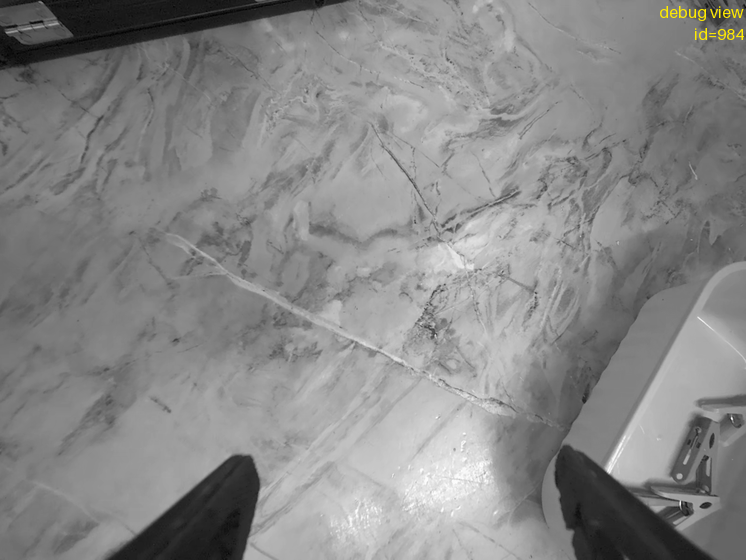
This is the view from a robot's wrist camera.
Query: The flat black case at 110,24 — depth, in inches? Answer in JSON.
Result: {"result_in": 8.8}
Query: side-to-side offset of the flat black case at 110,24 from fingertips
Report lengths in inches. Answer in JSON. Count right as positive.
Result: {"right_in": -8.3}
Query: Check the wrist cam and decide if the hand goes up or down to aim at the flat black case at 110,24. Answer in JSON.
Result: {"result": "up"}
